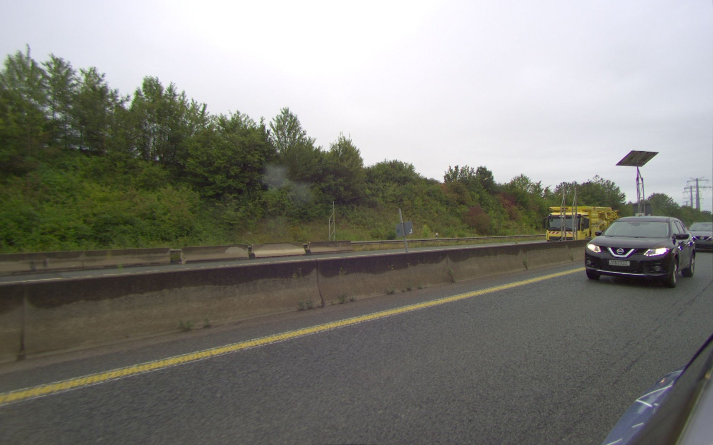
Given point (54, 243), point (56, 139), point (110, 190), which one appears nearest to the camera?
point (54, 243)

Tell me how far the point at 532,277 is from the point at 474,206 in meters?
44.8

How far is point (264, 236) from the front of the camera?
31.1 metres

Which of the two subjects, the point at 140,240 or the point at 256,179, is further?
the point at 256,179

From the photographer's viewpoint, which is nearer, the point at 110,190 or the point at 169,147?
the point at 110,190

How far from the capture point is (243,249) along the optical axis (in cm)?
2351

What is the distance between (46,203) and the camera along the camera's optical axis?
21685mm

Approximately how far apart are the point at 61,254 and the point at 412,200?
38.5 metres

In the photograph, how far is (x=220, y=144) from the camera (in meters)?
31.6

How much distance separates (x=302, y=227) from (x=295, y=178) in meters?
5.80

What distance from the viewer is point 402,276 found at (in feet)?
26.5

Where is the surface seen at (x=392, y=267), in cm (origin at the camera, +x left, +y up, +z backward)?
(-88, -101, -790)

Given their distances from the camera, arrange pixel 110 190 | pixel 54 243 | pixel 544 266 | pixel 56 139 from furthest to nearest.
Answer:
pixel 56 139
pixel 110 190
pixel 54 243
pixel 544 266

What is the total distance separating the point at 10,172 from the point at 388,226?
32040 millimetres

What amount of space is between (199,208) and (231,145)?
19.5 feet

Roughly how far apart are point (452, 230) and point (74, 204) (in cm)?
3624

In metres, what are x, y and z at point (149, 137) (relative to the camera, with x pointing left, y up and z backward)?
(17.28, 6.65, -31.49)

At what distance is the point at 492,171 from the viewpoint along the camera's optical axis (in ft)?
215

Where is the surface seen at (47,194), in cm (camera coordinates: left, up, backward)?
(1961, 149, -2378)

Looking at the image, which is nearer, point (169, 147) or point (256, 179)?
point (169, 147)

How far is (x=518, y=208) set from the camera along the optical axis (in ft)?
208

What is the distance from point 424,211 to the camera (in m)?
49.2

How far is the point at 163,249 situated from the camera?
68.0ft
